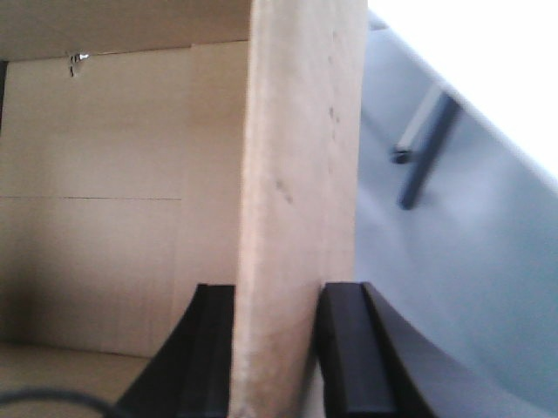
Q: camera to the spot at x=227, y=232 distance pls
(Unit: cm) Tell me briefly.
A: Its depth is about 36.4 cm.
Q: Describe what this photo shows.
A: The inside of what looks like an open cardboard box fills the left side, with the edge of a brown cardboard panel running down the middle between two dark gripper fingers. On the right, the background is a blurry blue-grey surface, with a bright white area at the top and what look like dark and light legs near it.
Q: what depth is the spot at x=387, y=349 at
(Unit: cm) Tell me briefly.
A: The camera is 8.5 cm from the spot at x=387, y=349.
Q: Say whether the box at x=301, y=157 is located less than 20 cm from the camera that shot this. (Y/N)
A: Y
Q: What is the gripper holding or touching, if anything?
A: The dark fingers are on either side of the edge of a brown cardboard panel, and seem to be gripping it.
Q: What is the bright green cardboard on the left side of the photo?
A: The cardboard on the left is brown, not green, and looks like the inside of an open box.
